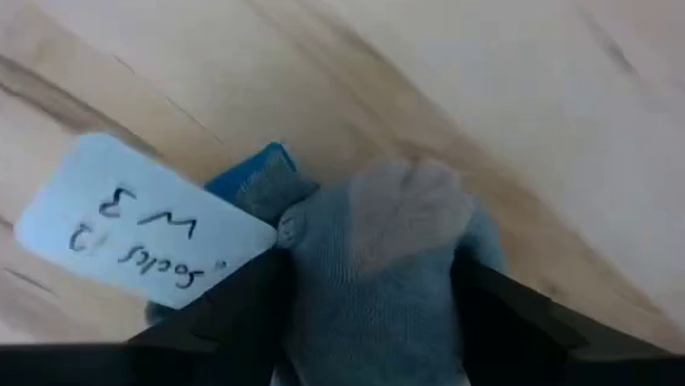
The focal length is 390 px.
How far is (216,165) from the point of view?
105mm

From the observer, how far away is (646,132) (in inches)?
4.16

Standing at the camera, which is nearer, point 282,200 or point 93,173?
point 93,173

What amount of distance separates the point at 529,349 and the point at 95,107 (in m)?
0.115

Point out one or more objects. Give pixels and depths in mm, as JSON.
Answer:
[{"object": "white label", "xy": [136, 240], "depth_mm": 82}]

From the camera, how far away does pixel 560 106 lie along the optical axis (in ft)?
0.339

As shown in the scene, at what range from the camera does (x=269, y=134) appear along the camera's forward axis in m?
0.103

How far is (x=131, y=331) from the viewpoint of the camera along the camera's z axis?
11.8cm

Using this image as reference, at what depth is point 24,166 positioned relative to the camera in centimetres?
10.4

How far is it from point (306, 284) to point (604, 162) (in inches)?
3.44

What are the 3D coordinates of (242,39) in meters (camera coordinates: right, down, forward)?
(-0.025, -0.039, 0.097)

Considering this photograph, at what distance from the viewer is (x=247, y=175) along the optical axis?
0.100 m

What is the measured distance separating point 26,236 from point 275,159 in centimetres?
5.6

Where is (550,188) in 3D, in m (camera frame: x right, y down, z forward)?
(0.058, -0.001, 0.109)

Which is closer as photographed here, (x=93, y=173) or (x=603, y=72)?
(x=93, y=173)

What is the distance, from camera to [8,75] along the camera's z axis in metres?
0.098

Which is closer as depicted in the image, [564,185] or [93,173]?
[93,173]

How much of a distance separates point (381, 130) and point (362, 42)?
0.023 metres
